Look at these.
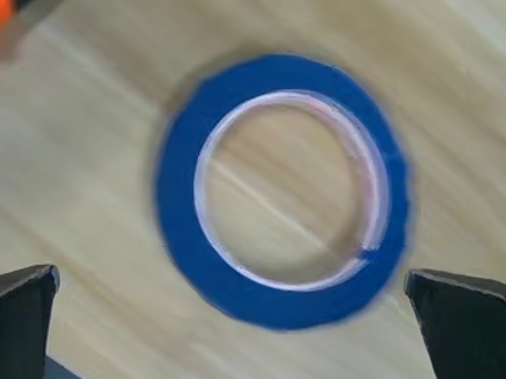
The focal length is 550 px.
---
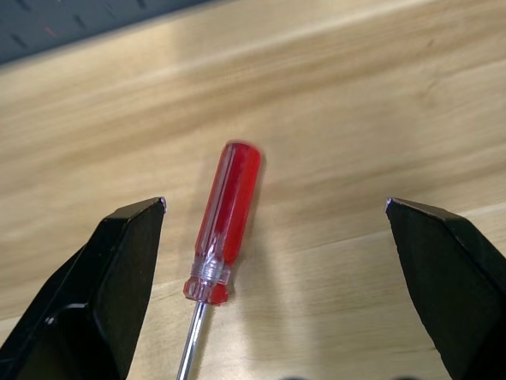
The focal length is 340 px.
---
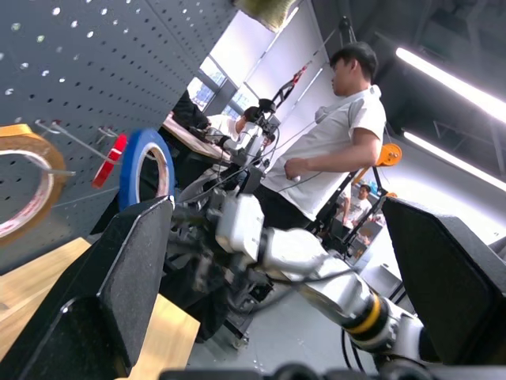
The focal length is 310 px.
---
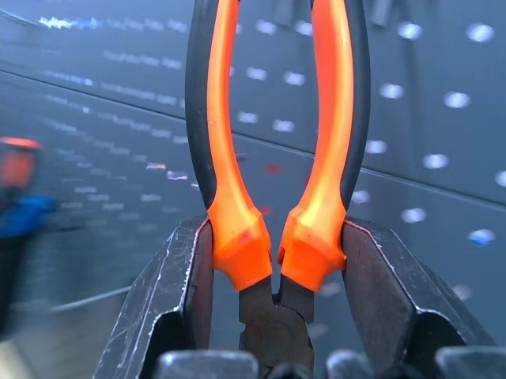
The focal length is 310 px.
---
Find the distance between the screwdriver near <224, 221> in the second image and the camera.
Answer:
0.159 m
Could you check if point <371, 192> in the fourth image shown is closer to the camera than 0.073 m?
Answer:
No
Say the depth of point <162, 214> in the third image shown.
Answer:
0.099 m
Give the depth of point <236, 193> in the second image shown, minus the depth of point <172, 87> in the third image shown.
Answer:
-0.420 m
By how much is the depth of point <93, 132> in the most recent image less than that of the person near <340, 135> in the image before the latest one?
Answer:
0.888 m
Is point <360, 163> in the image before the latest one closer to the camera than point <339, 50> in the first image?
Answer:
No
